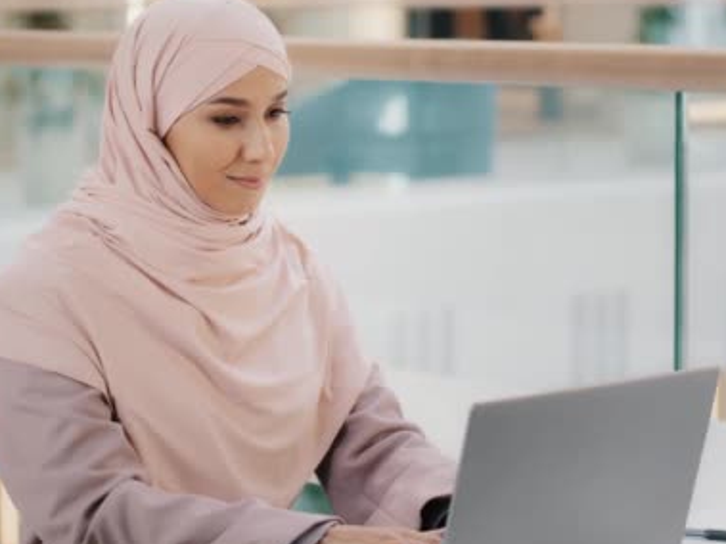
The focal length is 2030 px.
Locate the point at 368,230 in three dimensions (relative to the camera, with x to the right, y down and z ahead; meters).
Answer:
(0.02, -0.12, 6.01)

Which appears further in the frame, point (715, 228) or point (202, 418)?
point (715, 228)

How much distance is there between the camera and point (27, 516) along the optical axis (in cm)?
189

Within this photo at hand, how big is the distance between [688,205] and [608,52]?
278 mm

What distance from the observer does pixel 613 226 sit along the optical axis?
6026 mm

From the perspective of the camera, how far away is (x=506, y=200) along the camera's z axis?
630cm

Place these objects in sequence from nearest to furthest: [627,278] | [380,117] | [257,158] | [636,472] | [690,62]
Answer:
[636,472], [257,158], [690,62], [380,117], [627,278]

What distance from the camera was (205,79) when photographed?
6.34ft

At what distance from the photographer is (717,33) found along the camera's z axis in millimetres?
10021

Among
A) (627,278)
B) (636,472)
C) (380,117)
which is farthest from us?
(627,278)

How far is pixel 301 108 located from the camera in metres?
4.94

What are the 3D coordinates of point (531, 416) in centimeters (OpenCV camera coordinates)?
(13, 11, 153)

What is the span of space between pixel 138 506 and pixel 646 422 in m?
0.47

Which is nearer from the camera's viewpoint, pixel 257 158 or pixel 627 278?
pixel 257 158

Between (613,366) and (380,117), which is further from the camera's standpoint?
(613,366)

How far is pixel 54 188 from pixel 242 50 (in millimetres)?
3587

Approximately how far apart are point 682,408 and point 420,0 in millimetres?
7326

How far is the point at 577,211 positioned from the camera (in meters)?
6.98

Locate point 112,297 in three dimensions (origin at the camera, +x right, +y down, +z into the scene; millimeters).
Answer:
(-240, 25, 1941)

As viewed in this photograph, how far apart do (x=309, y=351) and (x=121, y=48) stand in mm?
362

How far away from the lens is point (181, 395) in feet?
6.44

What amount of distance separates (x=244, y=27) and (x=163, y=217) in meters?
0.20

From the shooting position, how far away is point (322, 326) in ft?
6.97
